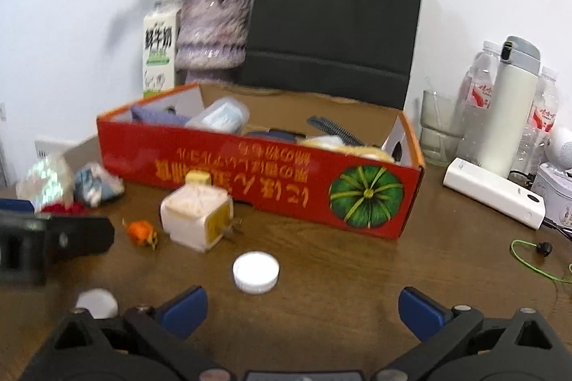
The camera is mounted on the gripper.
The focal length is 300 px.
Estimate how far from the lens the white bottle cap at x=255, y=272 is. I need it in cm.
Approximately 19.4 cm.
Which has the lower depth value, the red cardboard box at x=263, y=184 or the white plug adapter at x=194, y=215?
The white plug adapter.
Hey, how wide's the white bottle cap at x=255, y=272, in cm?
Approximately 3.1 cm.
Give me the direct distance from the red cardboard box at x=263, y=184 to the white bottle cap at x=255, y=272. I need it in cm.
Approximately 8.7 cm.
